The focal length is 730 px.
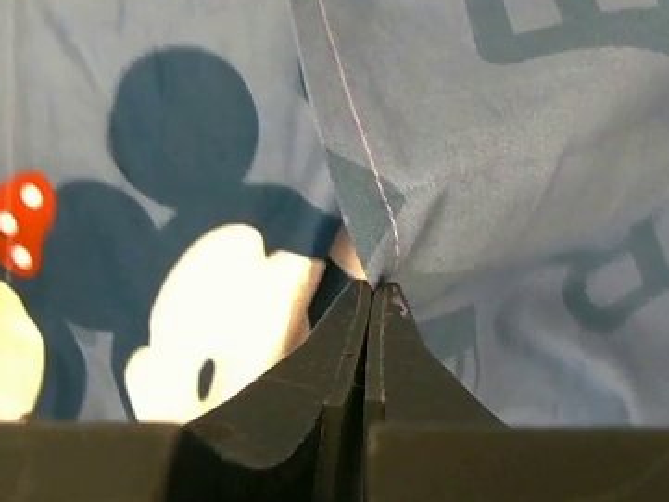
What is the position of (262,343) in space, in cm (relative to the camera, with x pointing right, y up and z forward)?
(-3.1, -4.0, 32.3)

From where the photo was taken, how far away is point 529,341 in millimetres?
291

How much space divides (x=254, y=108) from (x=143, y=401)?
145 mm

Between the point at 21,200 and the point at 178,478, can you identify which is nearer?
the point at 178,478

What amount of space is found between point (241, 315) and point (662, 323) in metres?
0.175

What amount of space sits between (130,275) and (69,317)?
0.128 feet

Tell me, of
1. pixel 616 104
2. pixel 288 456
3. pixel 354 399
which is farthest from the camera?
pixel 616 104

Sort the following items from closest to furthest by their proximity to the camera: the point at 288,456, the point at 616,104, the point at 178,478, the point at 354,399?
the point at 178,478
the point at 288,456
the point at 354,399
the point at 616,104

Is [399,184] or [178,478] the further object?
[399,184]

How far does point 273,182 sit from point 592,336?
0.146 m

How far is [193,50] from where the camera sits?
312mm

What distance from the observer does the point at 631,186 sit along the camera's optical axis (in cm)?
26.9

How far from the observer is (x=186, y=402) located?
34.2 cm

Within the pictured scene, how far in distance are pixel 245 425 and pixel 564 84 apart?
22.1 centimetres

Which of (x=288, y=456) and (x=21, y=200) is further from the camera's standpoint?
(x=21, y=200)

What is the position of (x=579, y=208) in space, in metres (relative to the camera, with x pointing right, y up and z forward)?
(0.094, 0.016, 0.273)

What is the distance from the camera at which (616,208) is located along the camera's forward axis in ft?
0.895

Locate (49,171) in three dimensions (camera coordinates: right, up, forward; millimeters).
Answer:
(-129, 37, 341)

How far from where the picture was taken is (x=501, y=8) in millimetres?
271

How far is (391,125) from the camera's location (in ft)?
0.929

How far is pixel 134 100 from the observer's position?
12.75 inches

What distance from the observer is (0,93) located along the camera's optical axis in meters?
0.341
